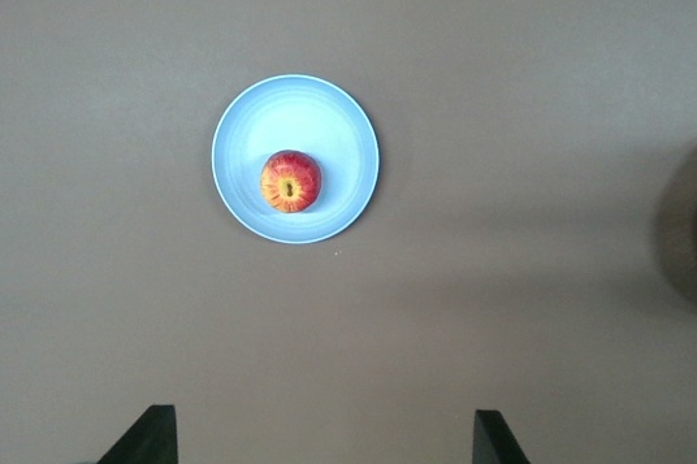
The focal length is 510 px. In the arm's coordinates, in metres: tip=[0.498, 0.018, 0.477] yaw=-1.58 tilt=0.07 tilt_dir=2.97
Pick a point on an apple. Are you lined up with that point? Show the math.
Apple: at (289, 181)
Spot straight below the gripper: (354, 237)
Offset right in the image ~ -0.070 m
Offset up in the image ~ 0.073 m
Image right, in the arm's axes = (cos(yaw), sin(yaw)) = (cos(-1.58), sin(-1.58)) = (-0.009, -1.000)
Image up, in the arm's axes = (-sin(yaw), cos(yaw)) = (1.000, -0.009)
Move = offset right * image right + offset up * image up = -0.070 * (-0.009, -1.000) + 0.073 * (1.000, -0.009) = (0.074, 0.069) m
Goal = tip + move = (0.498, 0.018) + (0.074, 0.069) = (0.572, 0.087) m
Distance to move = sqrt(0.074**2 + 0.069**2) = 0.101 m
Lined up (within 0.02 m)? 0.101 >= 0.02, so no
